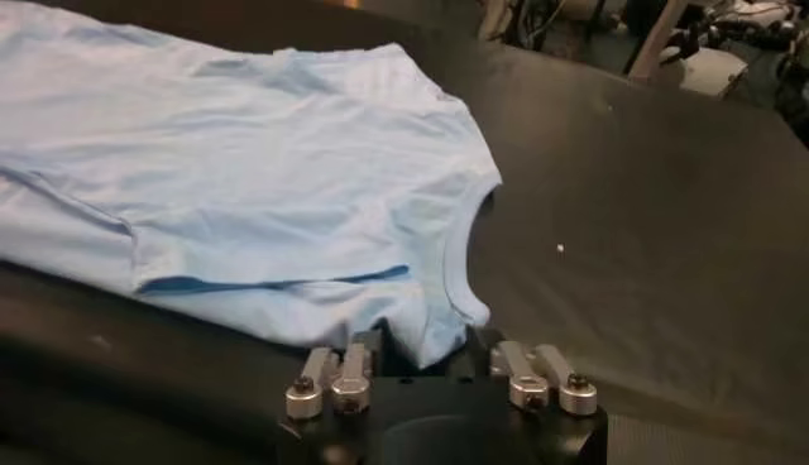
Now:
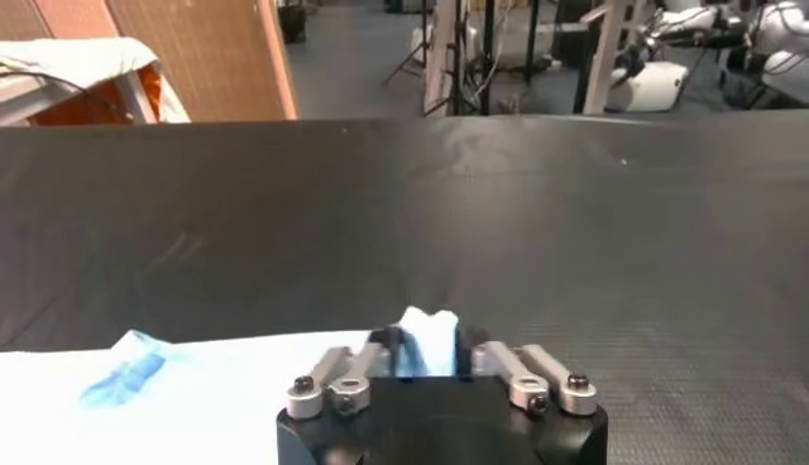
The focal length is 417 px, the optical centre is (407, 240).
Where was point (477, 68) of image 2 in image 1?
[539, 10]
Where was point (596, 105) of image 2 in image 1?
[638, 74]
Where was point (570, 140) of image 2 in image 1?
[579, 84]
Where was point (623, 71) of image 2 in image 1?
[677, 50]
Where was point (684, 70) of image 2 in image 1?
[743, 67]
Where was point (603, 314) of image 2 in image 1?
[549, 183]
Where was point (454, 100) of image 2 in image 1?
[508, 37]
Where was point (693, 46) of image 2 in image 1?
[741, 40]
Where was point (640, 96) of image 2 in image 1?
[691, 82]
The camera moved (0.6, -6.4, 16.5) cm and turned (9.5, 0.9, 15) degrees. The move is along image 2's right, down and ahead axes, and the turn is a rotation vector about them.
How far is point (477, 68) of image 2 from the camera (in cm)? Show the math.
Same point in image 1: (539, 10)
Lens distortion: small
With the camera's turn undone = (539, 10) rotated by (-9.5, -0.9, -15) degrees = (472, 71)
Disparity in x = 472 - 477 = -5 px, too small to triangulate
Depth by eye ≈ 210.7 cm
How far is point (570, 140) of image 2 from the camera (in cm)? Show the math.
Same point in image 1: (579, 84)
Lens distortion: small
With the camera's turn undone = (579, 84) rotated by (-9.5, -0.9, -15) degrees = (528, 123)
Disparity in x = 528 - 570 = -42 px
Pixels from centre = 528 - 407 = 121 px
Depth = (focal length · move right - pixels from centre · move ahead) / disparity = (417 · 0.6 - 121 · 16.5) / (-42) = (250.2 - 1996.5) / (-42) = -1746.3 / (-42) = 41.6 cm
